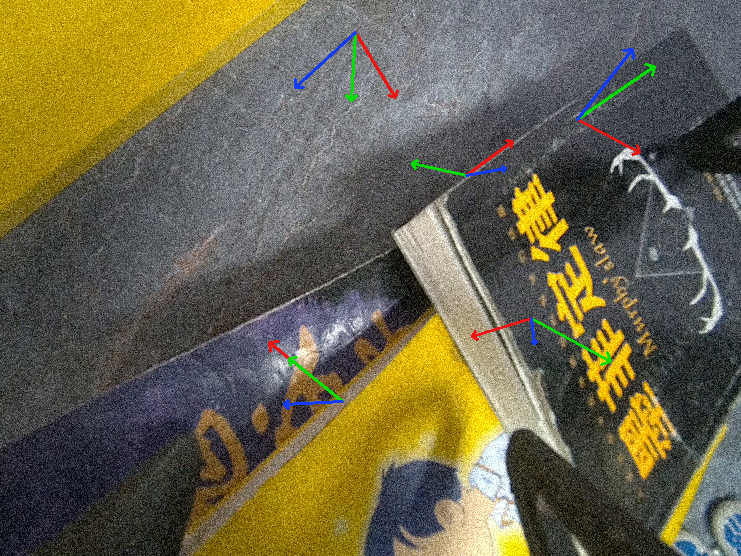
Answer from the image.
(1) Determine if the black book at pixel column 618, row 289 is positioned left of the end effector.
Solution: No.
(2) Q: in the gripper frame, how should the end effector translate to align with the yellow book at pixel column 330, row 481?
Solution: Left by 0.2 inches, down by 0.3 inches.
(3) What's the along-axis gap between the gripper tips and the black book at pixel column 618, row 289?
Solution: 1.9 inches.
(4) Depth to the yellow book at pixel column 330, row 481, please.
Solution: 3.7 inches.
